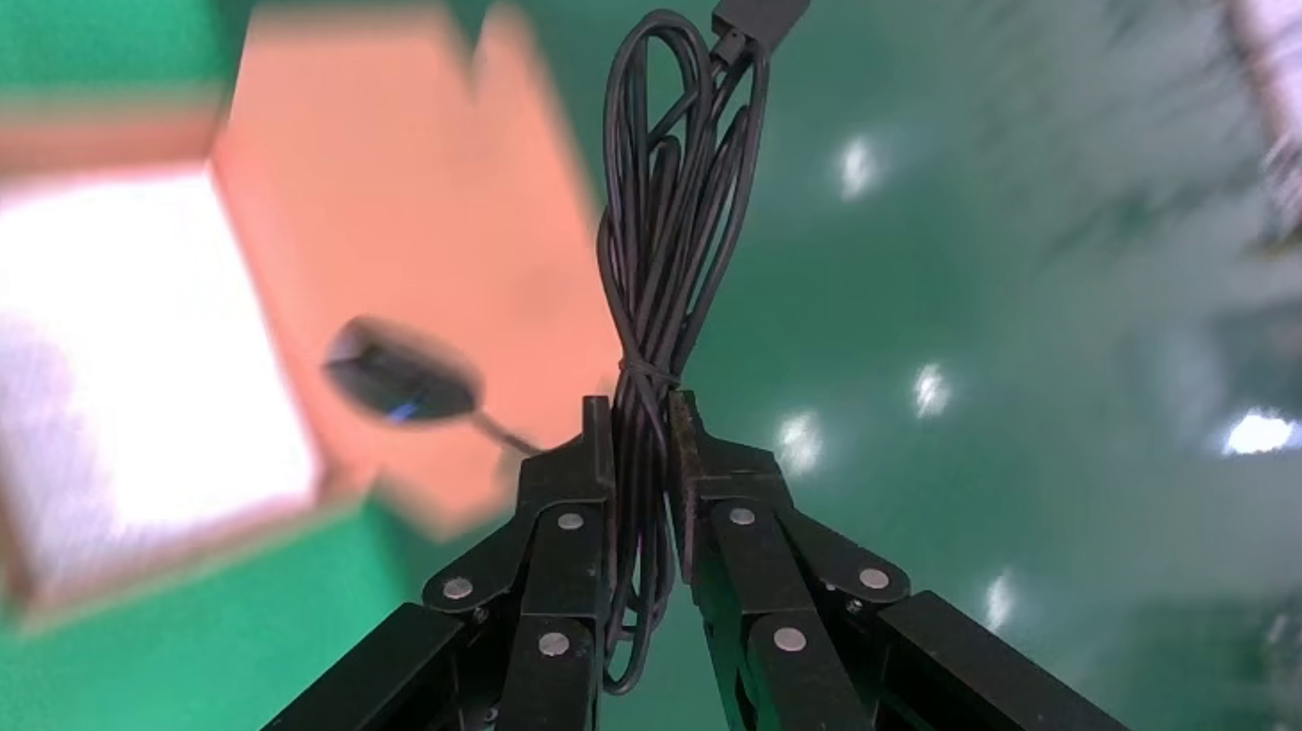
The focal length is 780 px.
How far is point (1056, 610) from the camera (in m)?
0.91
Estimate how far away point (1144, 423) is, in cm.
118.1
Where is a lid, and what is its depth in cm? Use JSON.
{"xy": [384, 191], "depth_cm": 45.7}
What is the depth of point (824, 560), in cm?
10.5
